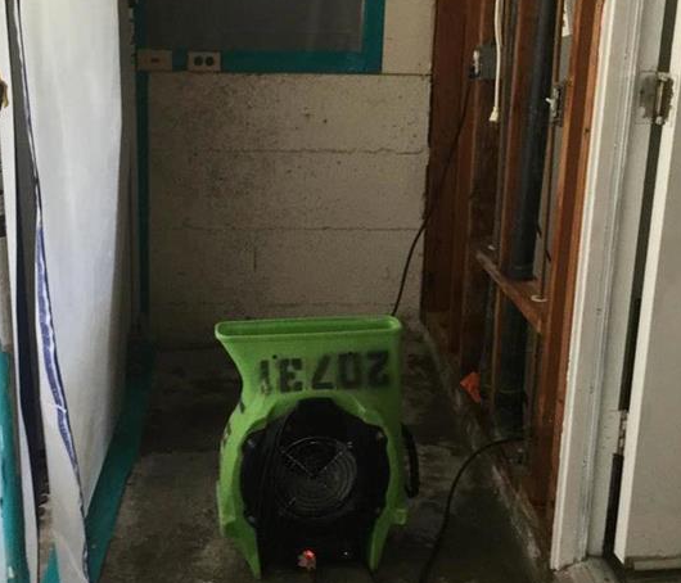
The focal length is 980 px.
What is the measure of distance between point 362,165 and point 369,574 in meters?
1.77

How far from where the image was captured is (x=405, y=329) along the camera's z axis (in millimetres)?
3881

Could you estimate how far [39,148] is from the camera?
6.07 ft

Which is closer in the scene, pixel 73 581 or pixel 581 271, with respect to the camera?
pixel 73 581

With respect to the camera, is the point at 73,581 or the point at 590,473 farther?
the point at 590,473

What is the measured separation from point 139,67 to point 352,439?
1856mm

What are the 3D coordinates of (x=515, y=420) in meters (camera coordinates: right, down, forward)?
(0.50, 0.37, 2.79)

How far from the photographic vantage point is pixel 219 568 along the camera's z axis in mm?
2356

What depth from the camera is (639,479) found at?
209 centimetres

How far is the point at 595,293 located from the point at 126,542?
51.7 inches

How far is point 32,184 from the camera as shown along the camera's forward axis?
1.58m

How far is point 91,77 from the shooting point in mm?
2381

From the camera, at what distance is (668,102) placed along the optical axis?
6.21ft

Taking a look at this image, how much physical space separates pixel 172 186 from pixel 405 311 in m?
1.03

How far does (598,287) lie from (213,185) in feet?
6.36

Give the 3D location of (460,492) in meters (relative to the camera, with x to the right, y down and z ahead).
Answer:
(0.34, 0.57, 2.74)

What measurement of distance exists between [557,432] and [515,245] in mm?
605

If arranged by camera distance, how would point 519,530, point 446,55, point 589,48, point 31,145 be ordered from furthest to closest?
point 446,55, point 519,530, point 589,48, point 31,145

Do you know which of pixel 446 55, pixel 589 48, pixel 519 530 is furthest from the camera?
pixel 446 55

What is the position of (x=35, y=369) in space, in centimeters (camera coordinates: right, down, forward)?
(-58, 15, 183)

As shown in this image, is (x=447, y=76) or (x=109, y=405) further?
(x=447, y=76)

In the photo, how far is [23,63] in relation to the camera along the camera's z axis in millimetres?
1531

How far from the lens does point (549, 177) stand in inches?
103
